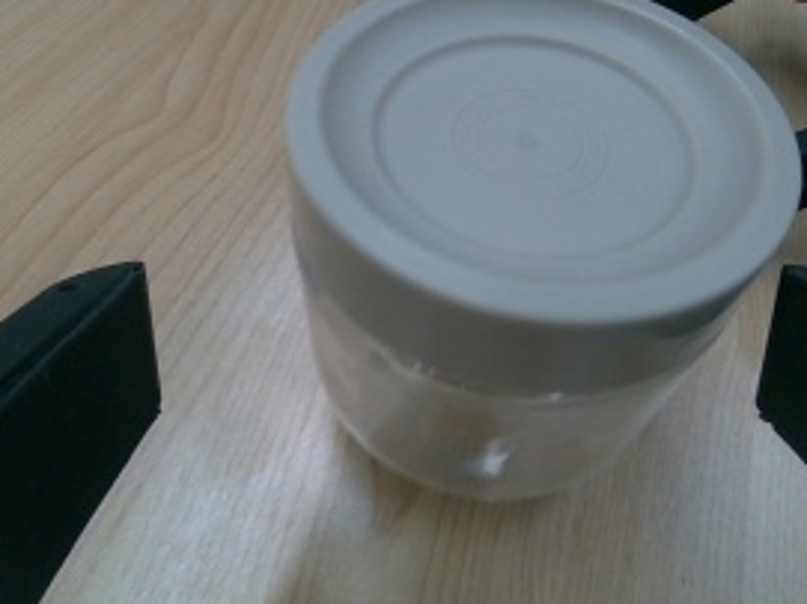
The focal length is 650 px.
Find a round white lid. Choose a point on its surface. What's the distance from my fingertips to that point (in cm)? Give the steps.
Where the fingertips would meet: at (457, 290), depth ≈ 11.4 cm
Round white lid: at (543, 147), depth ≈ 10.5 cm
Ahead = object depth - fingertip depth = 10.5 - 11.4 = -0.9 cm
Right of the fingertips ≈ 1.3 cm
Down from the fingertips ≈ -2.4 cm
Straight-line distance = √(ahead² + right² + down²) = √((-0.9)² + 1.3² + (-2.4)²) = 2.9 cm
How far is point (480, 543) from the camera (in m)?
0.144
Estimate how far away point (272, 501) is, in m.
0.148
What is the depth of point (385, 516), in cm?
14.7
